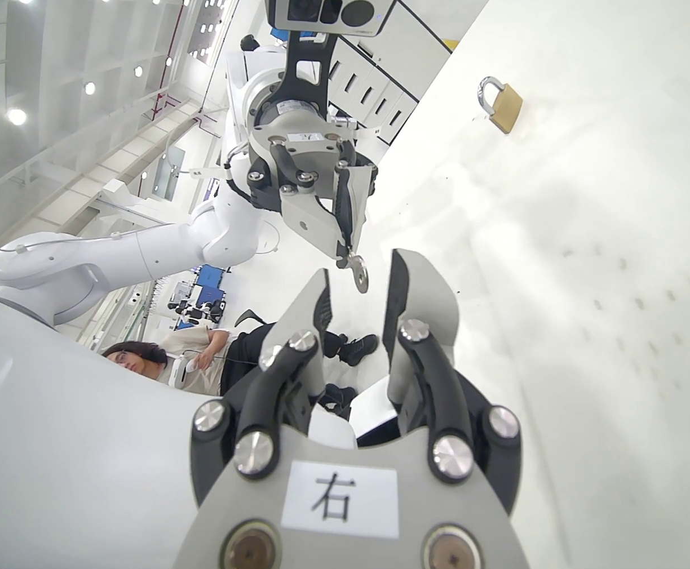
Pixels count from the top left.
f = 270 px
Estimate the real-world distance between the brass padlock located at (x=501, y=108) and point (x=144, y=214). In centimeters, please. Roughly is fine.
525 cm.
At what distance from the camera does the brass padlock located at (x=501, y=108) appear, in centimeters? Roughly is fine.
30 cm.
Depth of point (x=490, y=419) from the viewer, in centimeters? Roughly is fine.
7 cm.
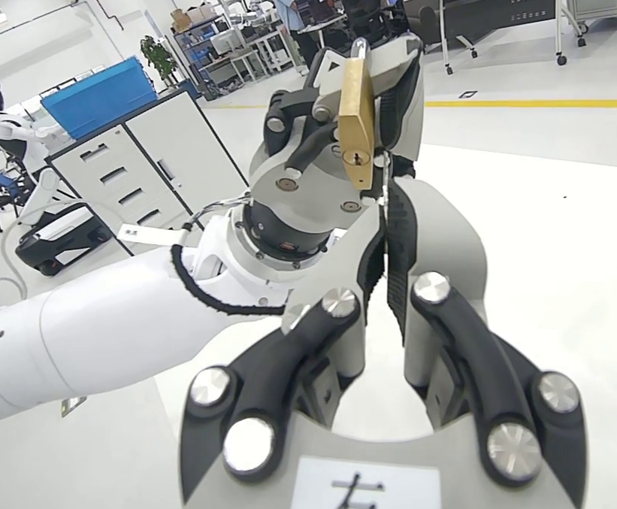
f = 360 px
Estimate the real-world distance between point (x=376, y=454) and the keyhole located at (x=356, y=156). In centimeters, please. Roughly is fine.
11 cm.
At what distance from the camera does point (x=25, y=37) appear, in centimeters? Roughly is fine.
504 cm.
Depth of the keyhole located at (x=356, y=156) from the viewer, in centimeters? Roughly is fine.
14 cm.
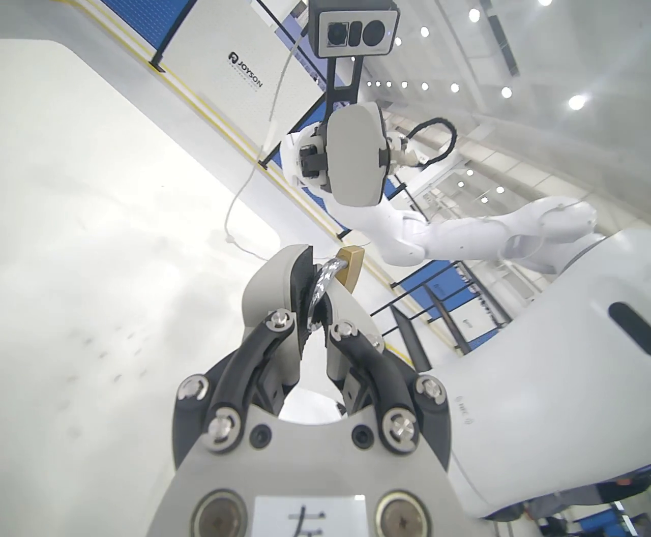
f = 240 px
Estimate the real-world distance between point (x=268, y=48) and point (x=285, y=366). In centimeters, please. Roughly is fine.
297 cm.
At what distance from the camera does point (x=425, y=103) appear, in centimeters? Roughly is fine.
596 cm.
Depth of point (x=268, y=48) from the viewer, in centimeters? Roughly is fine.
216 cm.
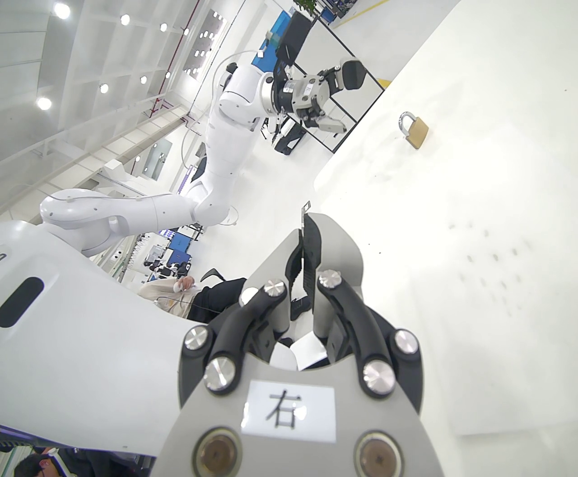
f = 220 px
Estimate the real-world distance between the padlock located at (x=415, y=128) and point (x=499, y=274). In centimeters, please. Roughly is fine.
28 cm.
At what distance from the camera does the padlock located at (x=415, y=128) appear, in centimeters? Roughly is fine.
37 cm.
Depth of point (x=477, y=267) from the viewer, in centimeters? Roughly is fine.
23 cm.
